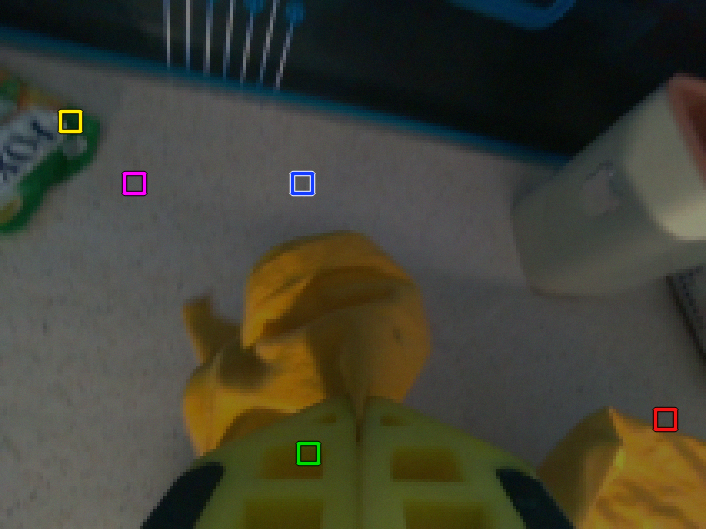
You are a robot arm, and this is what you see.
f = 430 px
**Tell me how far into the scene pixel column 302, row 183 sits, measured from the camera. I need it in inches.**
16.7 inches

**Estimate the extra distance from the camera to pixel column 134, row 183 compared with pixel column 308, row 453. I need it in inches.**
11.7 inches

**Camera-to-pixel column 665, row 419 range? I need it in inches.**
18.4 inches

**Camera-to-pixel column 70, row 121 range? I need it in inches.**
14.0 inches

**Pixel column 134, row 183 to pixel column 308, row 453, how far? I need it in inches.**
14.2 inches

